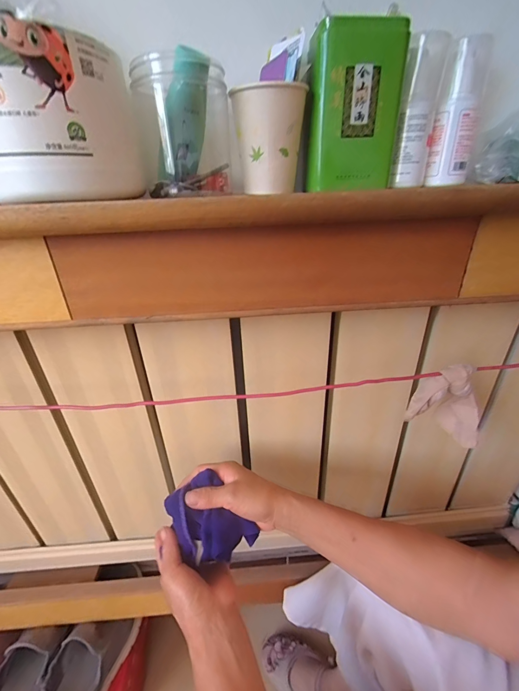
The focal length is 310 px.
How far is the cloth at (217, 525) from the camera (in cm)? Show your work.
Endpoints: (175, 490), (228, 563)
Actual span ≈ 10.5 cm
Apparent span = √((228 − 175)² + (563 − 490)²) = 90 px
Distance from the camera = focal length × actual span ÷ apparent span = 310 × 10.5 ÷ 90 = 36.2 cm
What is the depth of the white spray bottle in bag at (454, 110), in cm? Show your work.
Endpoints: (476, 34), (442, 185)
Actual span ≈ 15.5 cm
Apparent span = √((476 − 442)² + (185 − 34)²) = 155 px
Distance from the camera = focal length × actual span ÷ apparent span = 310 × 15.5 ÷ 155 = 31.0 cm
